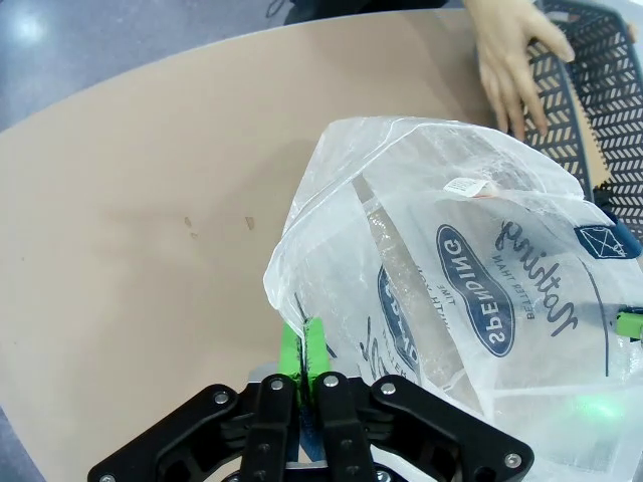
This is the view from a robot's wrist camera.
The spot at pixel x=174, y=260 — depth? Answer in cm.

about 32.4cm

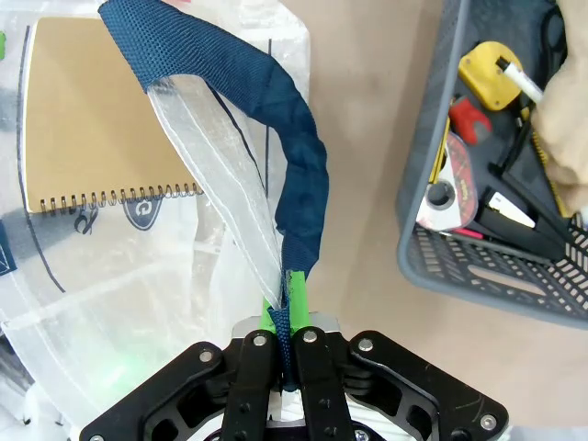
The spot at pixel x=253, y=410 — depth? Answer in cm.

about 7.4cm

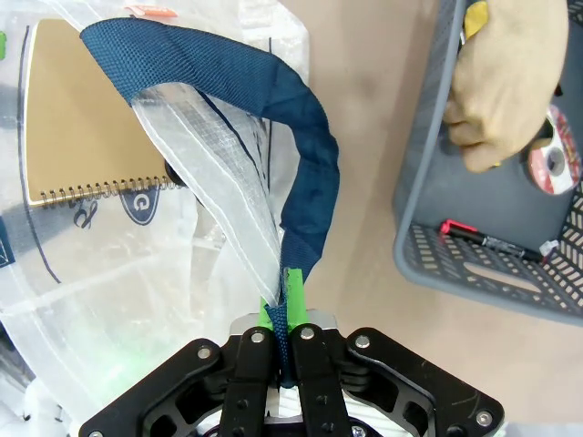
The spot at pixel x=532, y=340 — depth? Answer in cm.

about 32.9cm

